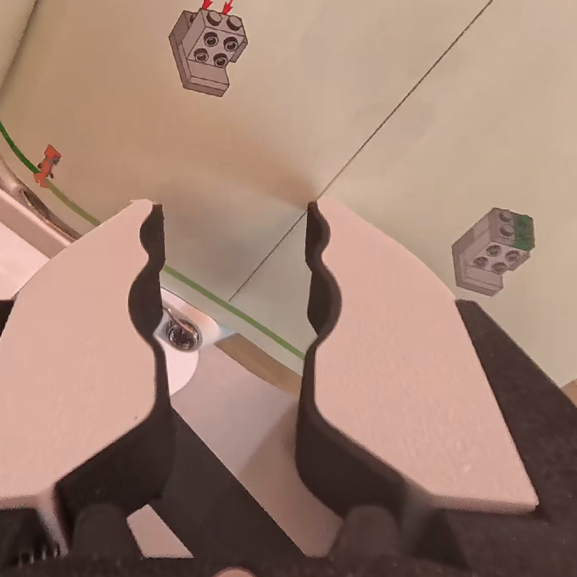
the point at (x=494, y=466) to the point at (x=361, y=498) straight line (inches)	0.7
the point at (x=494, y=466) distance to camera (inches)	2.8
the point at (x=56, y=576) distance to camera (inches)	2.1
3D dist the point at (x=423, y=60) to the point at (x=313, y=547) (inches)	12.0
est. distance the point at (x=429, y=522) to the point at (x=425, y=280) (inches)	1.8
